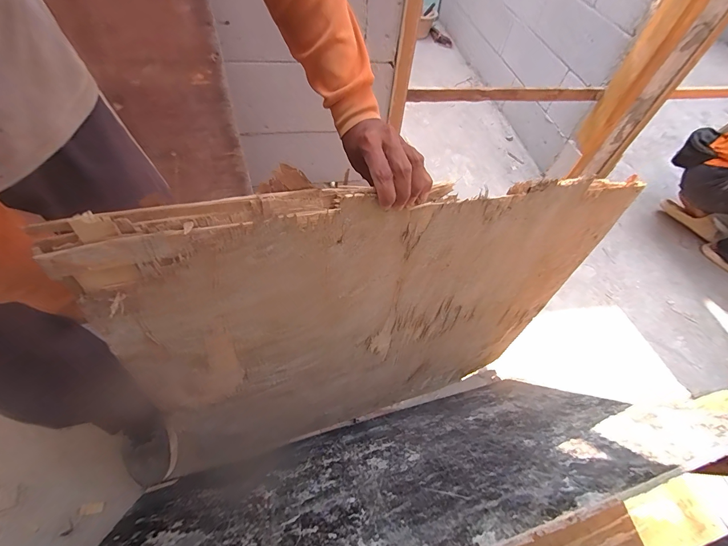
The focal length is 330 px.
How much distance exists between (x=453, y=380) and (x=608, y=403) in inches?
16.32

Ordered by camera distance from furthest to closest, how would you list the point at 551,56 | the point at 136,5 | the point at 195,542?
1. the point at 551,56
2. the point at 136,5
3. the point at 195,542

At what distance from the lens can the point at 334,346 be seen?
58.9 cm

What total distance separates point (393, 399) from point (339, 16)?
0.850m

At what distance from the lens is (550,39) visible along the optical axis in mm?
1530

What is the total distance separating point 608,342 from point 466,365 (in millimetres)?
639

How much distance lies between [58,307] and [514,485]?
0.627 meters

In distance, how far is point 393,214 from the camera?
39.9 cm

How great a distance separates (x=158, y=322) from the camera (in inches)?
15.39

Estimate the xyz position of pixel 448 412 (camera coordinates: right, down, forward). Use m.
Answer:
(0.215, 0.355, 0.848)

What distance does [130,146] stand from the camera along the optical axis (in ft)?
1.669

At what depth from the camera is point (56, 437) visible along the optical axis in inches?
33.17

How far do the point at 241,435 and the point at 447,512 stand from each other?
18.20 inches

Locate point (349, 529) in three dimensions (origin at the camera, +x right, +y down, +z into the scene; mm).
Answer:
(-20, 348, 454)

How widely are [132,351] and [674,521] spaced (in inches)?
47.78

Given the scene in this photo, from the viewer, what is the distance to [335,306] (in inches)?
19.62

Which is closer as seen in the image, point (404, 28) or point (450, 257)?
point (450, 257)

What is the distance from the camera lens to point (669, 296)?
1255 millimetres

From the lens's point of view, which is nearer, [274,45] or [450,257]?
[450,257]

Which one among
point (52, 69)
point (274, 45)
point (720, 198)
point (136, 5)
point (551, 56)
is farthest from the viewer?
point (551, 56)

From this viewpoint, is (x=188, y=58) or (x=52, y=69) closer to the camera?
(x=52, y=69)

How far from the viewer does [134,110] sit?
725 mm

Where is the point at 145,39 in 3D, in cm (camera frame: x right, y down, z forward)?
(-44.5, -47.7, 66.9)
